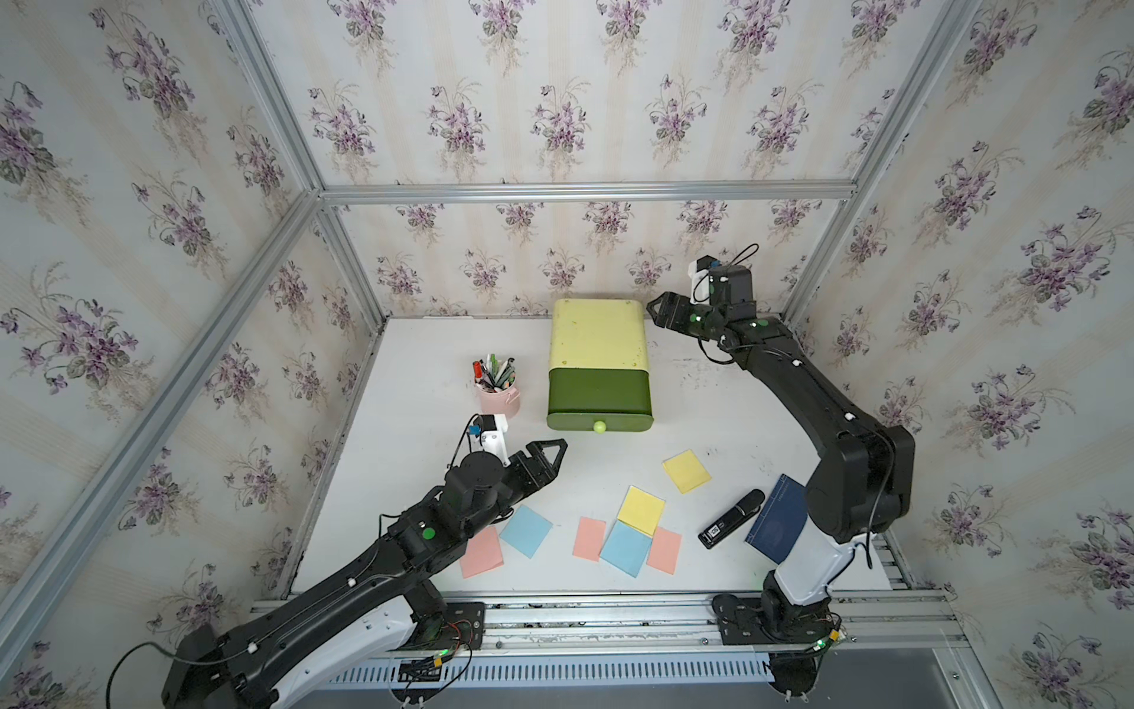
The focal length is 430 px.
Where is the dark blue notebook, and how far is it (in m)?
(778, 524), 0.855 m
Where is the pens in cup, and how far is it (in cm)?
(490, 373), 98.4 cm
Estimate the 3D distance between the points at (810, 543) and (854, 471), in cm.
16.0
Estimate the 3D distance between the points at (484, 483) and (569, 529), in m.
0.380
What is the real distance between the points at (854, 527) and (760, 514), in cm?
40.9
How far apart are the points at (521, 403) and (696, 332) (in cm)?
48.0
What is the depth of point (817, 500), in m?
0.510
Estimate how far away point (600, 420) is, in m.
0.804
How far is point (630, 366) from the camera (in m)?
0.837
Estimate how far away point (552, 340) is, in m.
0.896
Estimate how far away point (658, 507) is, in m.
0.883
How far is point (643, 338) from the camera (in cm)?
89.8
